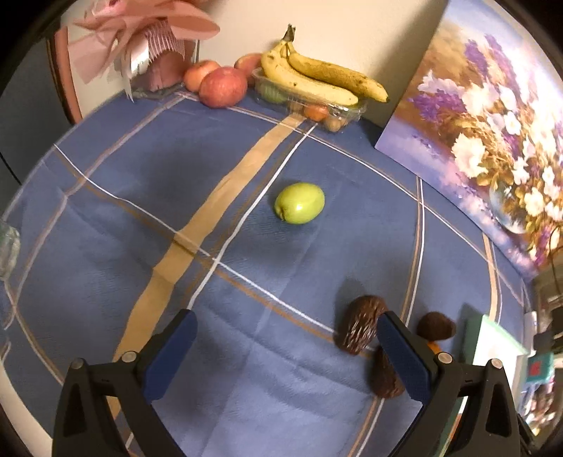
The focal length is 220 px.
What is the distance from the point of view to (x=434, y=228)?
25.9cm

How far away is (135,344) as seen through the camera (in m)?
0.137

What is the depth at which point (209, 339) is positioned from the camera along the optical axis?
0.509 feet

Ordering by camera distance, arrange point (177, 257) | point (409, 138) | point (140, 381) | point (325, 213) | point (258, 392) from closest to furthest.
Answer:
point (140, 381) < point (258, 392) < point (177, 257) < point (325, 213) < point (409, 138)

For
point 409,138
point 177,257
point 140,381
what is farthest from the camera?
point 409,138

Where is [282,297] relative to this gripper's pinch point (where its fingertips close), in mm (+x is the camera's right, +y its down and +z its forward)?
(-1, 8, 52)

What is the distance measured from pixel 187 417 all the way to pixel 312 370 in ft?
0.379

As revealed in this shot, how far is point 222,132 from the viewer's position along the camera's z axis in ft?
0.828

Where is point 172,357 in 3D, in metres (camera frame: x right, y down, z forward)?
(-0.047, 0.046, 0.073)

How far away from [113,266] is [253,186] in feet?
0.551

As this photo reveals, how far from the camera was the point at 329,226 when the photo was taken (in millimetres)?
221

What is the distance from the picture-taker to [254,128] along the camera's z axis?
0.267 m

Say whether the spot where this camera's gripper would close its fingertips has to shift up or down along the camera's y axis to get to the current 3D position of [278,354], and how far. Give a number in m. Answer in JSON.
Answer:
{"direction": "down", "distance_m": 0.053}

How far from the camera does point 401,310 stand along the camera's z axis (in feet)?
0.652

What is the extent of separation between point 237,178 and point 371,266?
172mm

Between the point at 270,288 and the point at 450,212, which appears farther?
the point at 450,212

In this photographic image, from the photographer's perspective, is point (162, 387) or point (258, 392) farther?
point (258, 392)

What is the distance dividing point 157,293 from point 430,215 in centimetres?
35.6

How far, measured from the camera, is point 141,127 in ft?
0.776

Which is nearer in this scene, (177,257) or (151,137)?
(177,257)

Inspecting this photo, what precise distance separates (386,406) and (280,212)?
224mm

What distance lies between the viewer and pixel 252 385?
0.147 m

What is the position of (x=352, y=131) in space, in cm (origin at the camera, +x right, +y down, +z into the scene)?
(11.6, -19.7, 31.6)

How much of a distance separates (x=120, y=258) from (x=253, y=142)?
0.208 metres

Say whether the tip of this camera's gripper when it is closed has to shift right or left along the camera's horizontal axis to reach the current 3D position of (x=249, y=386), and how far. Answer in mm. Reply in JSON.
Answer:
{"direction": "left", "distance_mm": 28}

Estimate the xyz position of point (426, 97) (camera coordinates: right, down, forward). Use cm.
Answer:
(21.2, -22.4, 21.0)

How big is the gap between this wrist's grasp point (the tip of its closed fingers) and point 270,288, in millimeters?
54
